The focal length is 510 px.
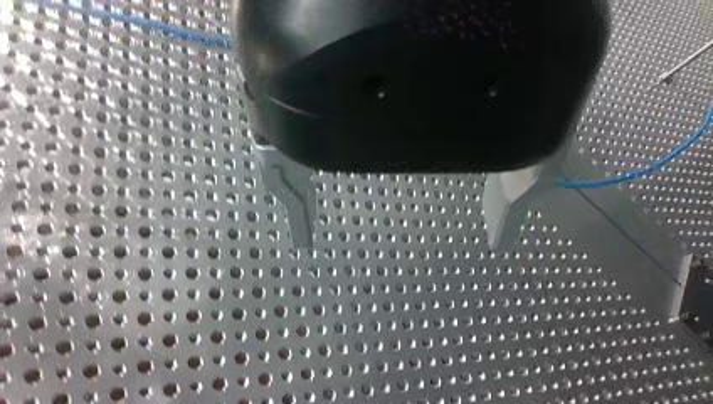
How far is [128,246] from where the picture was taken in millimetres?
327

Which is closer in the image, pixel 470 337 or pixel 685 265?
pixel 470 337

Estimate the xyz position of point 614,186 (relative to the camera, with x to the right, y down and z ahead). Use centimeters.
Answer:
(28.0, -3.5, 57.0)

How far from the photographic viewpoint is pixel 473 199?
18.60 inches

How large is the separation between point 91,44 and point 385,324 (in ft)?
0.977

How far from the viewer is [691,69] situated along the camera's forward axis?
30.42 inches

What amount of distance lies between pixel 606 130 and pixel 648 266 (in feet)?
0.562

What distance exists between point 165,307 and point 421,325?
0.185 meters

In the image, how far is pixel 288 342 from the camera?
34.4 centimetres

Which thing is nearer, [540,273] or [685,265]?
[540,273]

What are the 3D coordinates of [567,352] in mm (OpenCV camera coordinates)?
(177, 116, 442)

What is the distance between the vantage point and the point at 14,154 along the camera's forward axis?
0.321 m

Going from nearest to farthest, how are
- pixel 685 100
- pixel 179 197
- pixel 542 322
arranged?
1. pixel 179 197
2. pixel 542 322
3. pixel 685 100

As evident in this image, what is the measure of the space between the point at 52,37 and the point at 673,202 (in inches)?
25.34

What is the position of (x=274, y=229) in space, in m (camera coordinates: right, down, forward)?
(-0.064, 0.009, 0.375)

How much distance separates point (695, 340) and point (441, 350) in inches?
12.02

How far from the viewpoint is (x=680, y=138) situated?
2.208ft

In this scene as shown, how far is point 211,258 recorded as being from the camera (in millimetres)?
346

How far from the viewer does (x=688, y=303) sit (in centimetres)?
53.2

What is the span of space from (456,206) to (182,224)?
0.774ft

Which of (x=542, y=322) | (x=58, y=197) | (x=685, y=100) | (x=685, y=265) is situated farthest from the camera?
(x=685, y=100)

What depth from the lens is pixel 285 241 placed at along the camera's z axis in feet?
1.228

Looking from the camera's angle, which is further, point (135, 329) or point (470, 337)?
point (470, 337)
